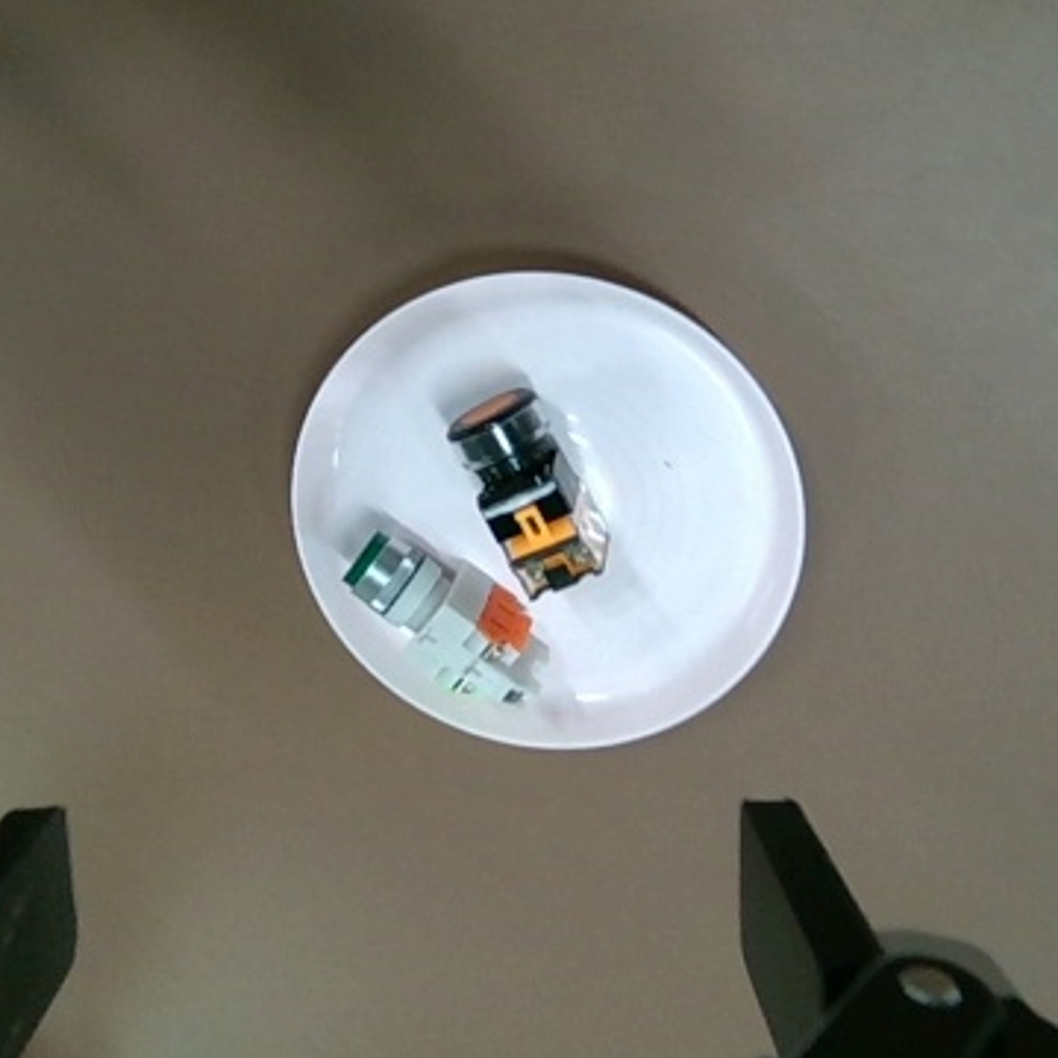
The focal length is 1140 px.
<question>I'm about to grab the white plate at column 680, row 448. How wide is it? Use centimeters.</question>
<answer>Approx. 18.2 cm.</answer>
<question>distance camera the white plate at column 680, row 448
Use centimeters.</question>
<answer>Approx. 39.7 cm.</answer>
